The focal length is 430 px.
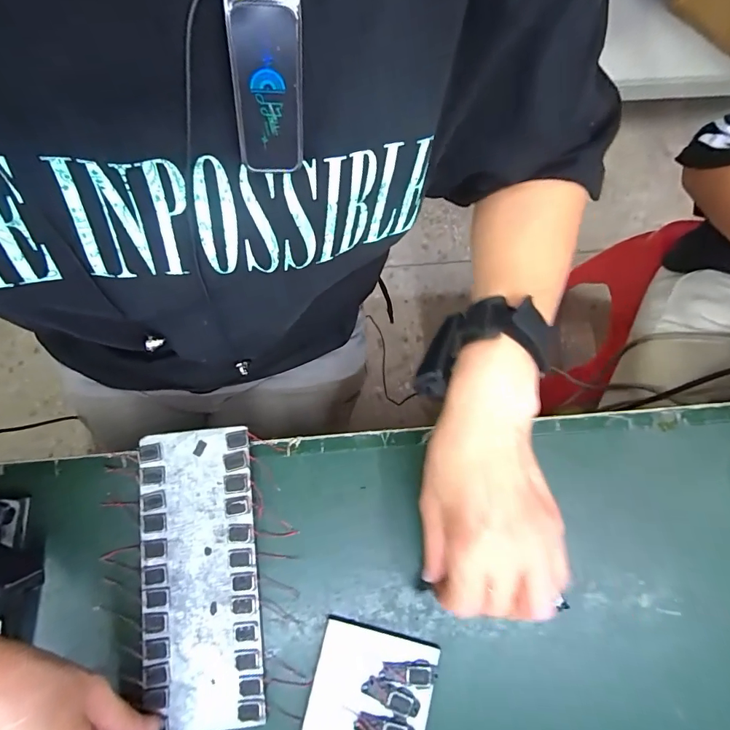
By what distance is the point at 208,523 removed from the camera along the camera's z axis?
0.302m

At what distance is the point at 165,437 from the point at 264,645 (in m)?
0.164

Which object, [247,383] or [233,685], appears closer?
[233,685]

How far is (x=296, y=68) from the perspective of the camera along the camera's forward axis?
0.557 ft

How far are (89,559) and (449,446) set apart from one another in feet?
0.872

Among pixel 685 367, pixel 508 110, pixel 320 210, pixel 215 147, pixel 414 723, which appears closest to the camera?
pixel 215 147

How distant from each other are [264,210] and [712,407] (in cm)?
37.0

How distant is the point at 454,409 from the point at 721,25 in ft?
4.344

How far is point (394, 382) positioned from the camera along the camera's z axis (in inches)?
42.05

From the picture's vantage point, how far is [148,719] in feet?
0.853

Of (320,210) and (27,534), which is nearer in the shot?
(320,210)

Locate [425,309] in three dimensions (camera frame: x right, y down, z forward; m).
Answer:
(0.152, -0.138, 1.119)

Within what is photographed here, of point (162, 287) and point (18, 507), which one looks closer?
point (162, 287)

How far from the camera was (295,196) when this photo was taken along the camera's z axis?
215 millimetres

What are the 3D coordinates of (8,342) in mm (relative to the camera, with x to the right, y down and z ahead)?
(-869, -52, 1013)

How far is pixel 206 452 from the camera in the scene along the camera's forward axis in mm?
314

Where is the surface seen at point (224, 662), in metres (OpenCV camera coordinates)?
(-0.096, 0.203, 0.280)

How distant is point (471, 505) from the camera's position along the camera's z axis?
0.790 ft

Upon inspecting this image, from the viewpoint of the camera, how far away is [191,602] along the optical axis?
0.289 meters

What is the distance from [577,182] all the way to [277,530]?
324 millimetres

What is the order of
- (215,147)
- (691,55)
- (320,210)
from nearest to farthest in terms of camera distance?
1. (215,147)
2. (320,210)
3. (691,55)

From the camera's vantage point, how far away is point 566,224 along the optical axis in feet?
1.027

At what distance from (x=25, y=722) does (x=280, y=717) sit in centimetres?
15.4
